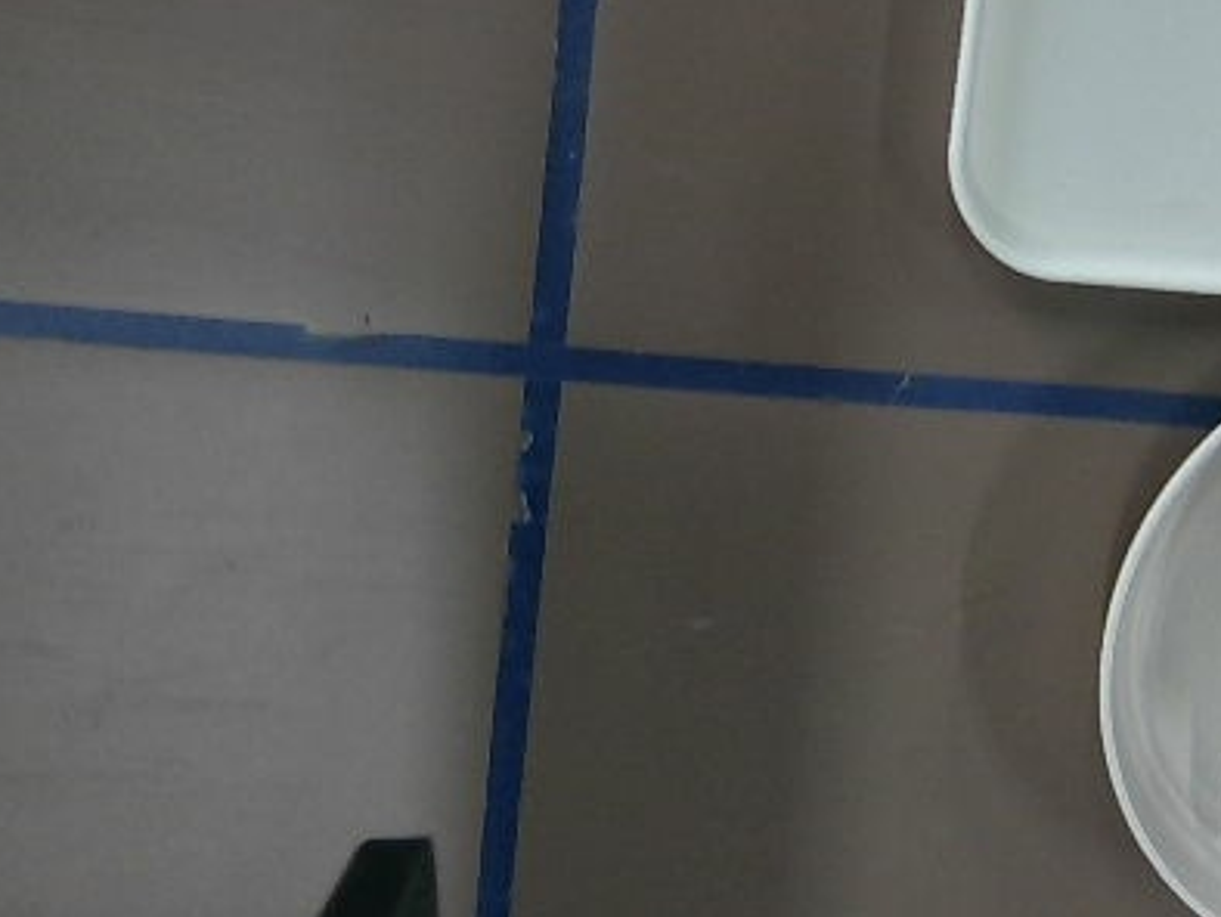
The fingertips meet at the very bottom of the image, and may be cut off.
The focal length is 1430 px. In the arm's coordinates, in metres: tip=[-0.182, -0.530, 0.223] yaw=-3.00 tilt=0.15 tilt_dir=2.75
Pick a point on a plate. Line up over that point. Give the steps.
Plate: at (1172, 636)
Going straight down, the gripper lands at: (687, 423)
Error right in the picture ≈ 0.137 m
Error up in the picture ≈ -0.066 m
Picture right, in the arm's axes = (cos(yaw), sin(yaw)) = (cos(-3.00), sin(-3.00)) = (-0.990, -0.141)
Picture up, in the arm's axes = (-sin(yaw), cos(yaw)) = (0.141, -0.990)
Move = error right * picture right + error up * picture up = 0.137 * (-0.990, -0.141) + (-0.066) * (0.141, -0.990) = (-0.145, 0.046) m
New position = tip + move = (-0.182, -0.530) + (-0.145, 0.046) = (-0.327, -0.484) m
Distance to move = sqrt((-0.145)^2 + 0.046^2) = 0.152 m
Lined up before moving (within 0.02 m)? 0.152 >= 0.02, so no
